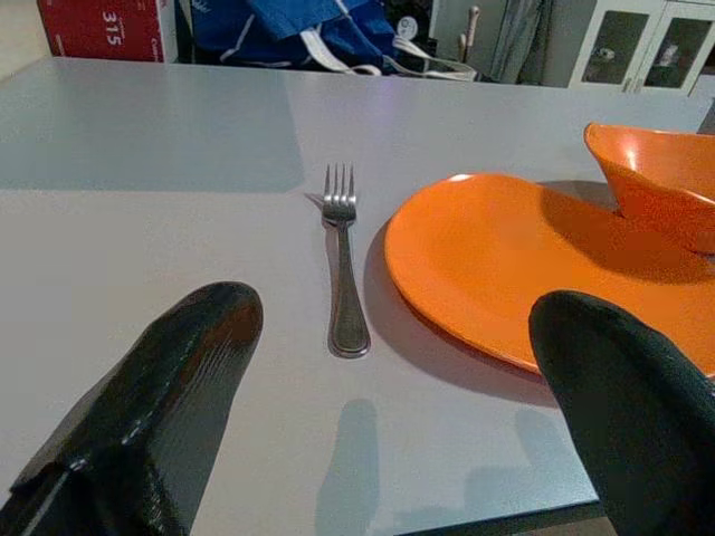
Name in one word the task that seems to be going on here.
Tablesetting
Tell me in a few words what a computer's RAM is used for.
Temporarily holding data in use
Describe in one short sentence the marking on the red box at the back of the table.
It has the number 315 printed in white, appearing upside down.
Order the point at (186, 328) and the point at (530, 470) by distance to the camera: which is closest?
the point at (186, 328)
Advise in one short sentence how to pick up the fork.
Grip the fork by the middle of its handle and lift it straight up, keeping clear of the plate beside it.
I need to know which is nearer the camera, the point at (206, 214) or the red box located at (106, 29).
the point at (206, 214)
